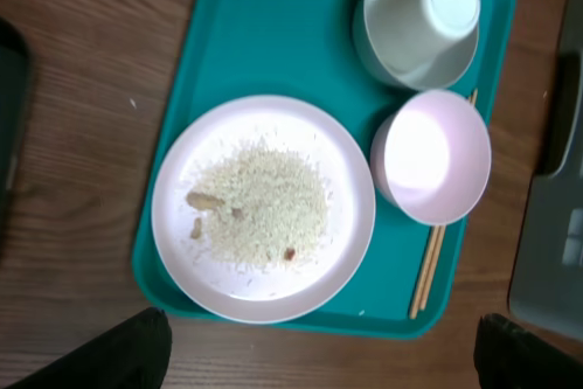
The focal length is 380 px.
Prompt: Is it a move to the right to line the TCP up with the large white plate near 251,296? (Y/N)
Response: N

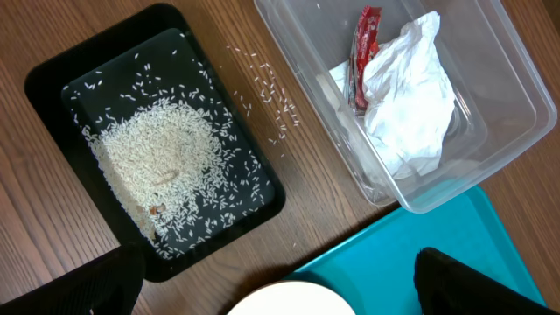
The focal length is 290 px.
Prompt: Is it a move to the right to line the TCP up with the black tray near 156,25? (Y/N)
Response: N

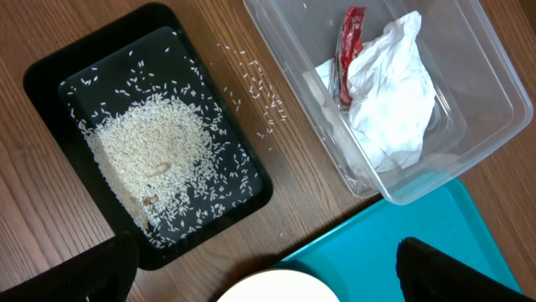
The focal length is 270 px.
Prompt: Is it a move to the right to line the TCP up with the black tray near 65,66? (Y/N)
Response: N

